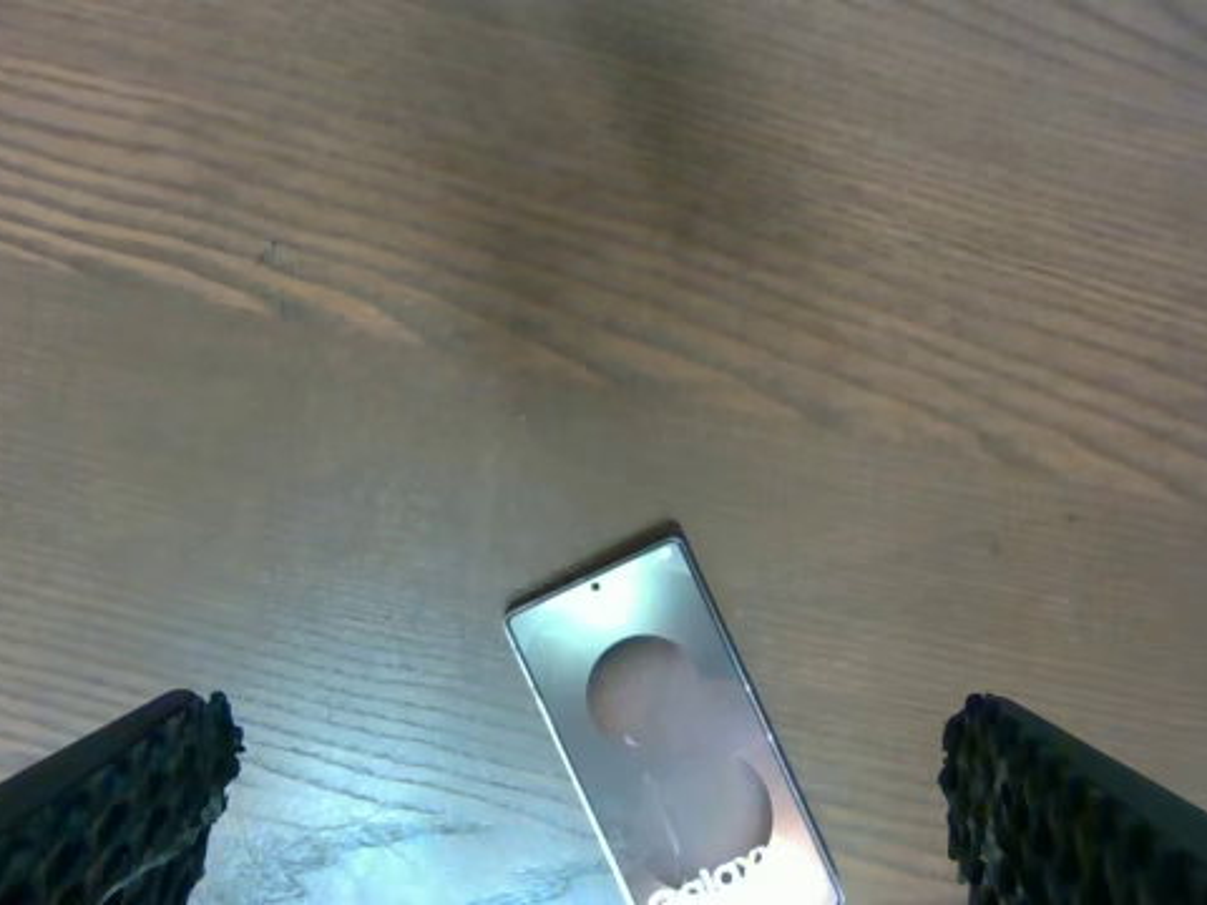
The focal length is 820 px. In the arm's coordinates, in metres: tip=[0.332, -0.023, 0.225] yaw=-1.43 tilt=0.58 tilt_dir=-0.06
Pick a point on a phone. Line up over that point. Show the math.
Phone: pixel (622, 642)
Going straight down, the gripper lands at: (510, 600)
Gap right in the image ~ 0.045 m
Gap up in the image ~ -0.016 m
Image right, in the arm's axes = (cos(yaw), sin(yaw)) = (cos(-1.43), sin(-1.43)) = (0.140, -0.990)
Image up, in the arm's axes = (-sin(yaw), cos(yaw)) = (0.990, 0.140)
Move = gap right * image right + gap up * image up = 0.045 * (0.140, -0.990) + (-0.016) * (0.990, 0.140) = (-0.010, -0.047) m
New position = tip + move = (0.332, -0.023) + (-0.010, -0.047) = (0.322, -0.070) m
Distance to move = sqrt((-0.010)**2 + (-0.047)**2) = 0.048 m
Already lined up (within 0.02 m)? 0.048 >= 0.02, so no
